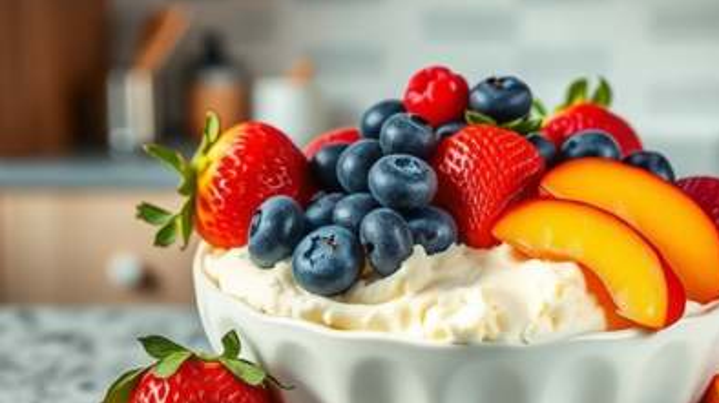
Using depth, how far is the peach slice near (x=652, y=219) from the blueberry near (x=274, y=230)?
A. 6.7 centimetres B. 9.6 centimetres
Answer: B
Using depth, how far is pixel (x=431, y=245) from pixel (x=378, y=285)? Answer in centimetres.
Answer: 1.7 centimetres.
Using depth, how far is pixel (x=302, y=352) from pixel (x=438, y=356)?
A. 1.4 centimetres B. 2.3 centimetres C. 3.7 centimetres
Answer: C
Could you estimate how far the blueberry near (x=274, y=230) is from the camera?
A. 107.9 centimetres B. 50.1 centimetres C. 232.5 centimetres
Answer: B
What is the distance between the camera and the peach slice near (x=652, y=219)?
A. 50.7 centimetres B. 27.4 centimetres
Answer: A
More than 20 centimetres between the camera and pixel (x=438, y=356)?
A. No B. Yes
Answer: B
